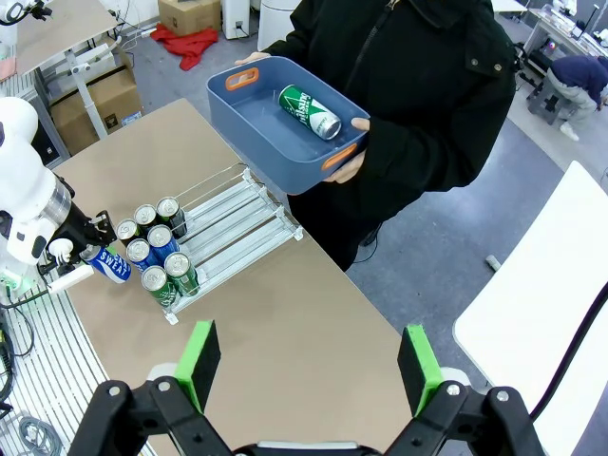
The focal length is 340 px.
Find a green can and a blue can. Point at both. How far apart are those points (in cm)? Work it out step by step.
Green can: at (298, 104), depth: about 63.1 cm
Blue can: at (163, 244), depth: about 65.3 cm
Offset in the image plane: about 38.8 cm
Depth offset = 65.3 - 63.1 = 2.2 cm
Total distance = sqrt(offset in the image plane^2 + depth offset^2) = sqrt(38.8^2 + 2.2^2) = 38.9 cm
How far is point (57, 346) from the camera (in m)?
0.76
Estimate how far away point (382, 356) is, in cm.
72.1
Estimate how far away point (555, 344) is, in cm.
76.9
